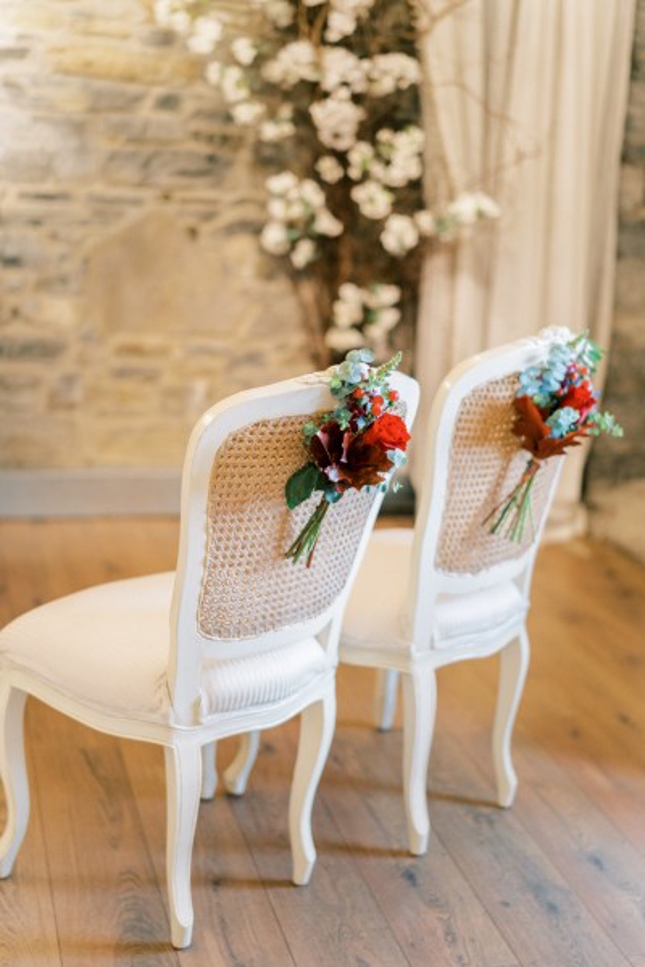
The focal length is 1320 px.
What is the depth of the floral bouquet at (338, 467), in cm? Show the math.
Edge pixels: (373, 354), (307, 565)
True size: about 37.4 cm
Size in pixels = sqrt((373 - 307)^2 + (565 - 354)^2) = 221 px
Depth = focal length * true size / size in pixels = 1320 * 37.4 / 221 = 223.4 cm
